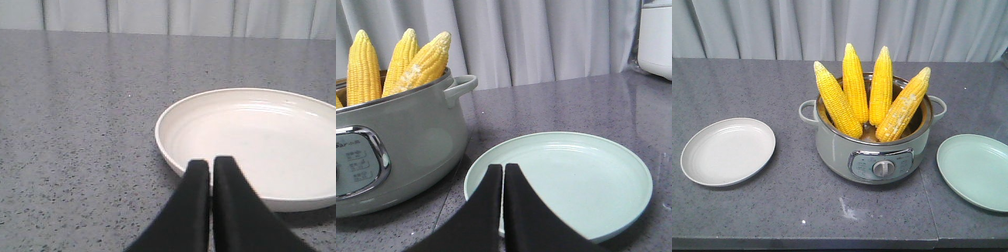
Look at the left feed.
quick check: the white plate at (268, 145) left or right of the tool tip Right
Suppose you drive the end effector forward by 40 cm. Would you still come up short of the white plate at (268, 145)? No
